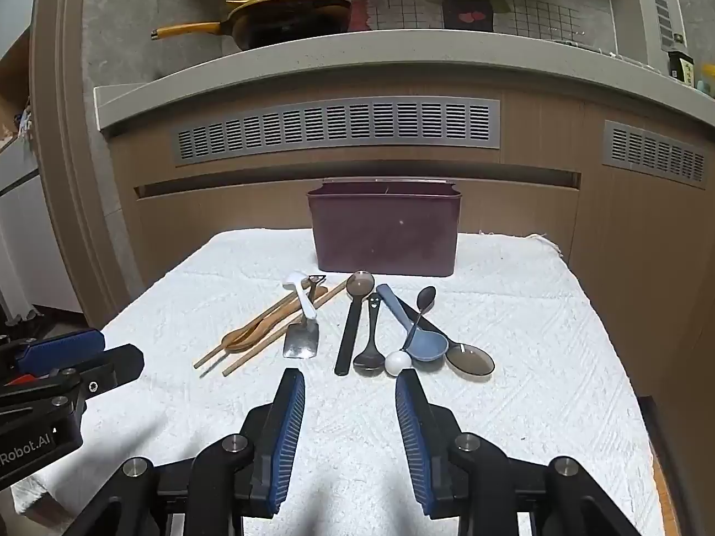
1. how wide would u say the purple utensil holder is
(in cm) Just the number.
17.8
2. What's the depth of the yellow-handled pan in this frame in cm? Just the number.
54.2
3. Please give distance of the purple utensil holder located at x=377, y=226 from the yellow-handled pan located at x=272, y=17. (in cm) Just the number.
56.5
